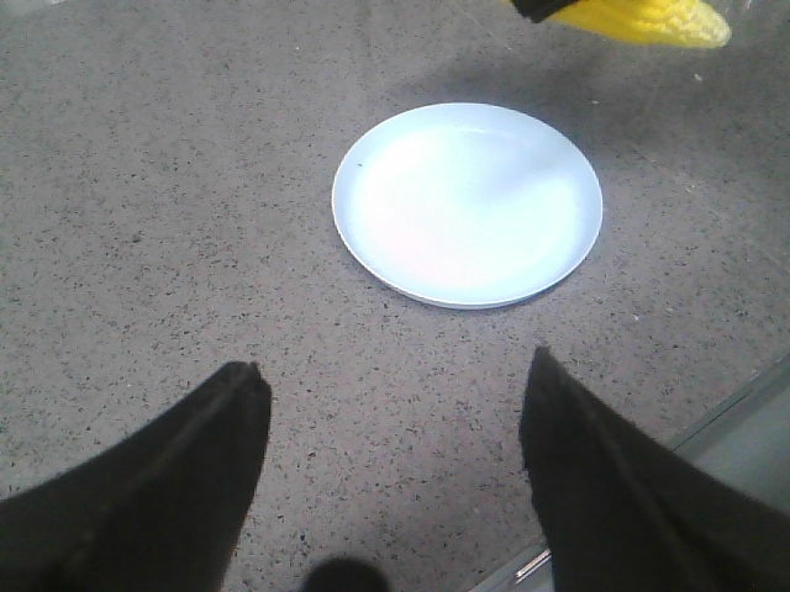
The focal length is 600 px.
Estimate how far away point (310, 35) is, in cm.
56.0
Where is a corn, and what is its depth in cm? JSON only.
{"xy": [686, 24], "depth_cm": 30.9}
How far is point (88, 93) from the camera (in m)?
0.52
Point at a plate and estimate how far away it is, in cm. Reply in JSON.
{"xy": [467, 204], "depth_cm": 42.7}
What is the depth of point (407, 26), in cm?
56.3
